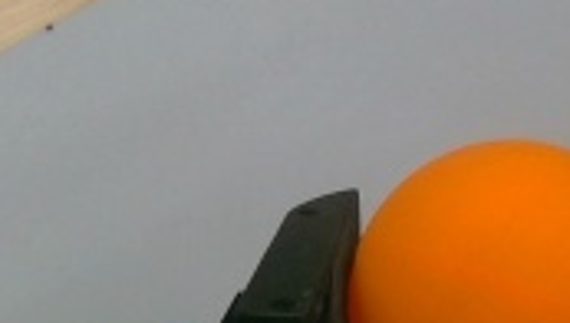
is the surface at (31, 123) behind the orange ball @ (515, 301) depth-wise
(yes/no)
Yes.
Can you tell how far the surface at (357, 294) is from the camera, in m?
0.089
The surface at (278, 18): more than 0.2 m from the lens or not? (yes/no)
Yes.
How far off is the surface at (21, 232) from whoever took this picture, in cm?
27.4
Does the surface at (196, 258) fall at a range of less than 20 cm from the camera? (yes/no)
No.
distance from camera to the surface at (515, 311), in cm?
7.6
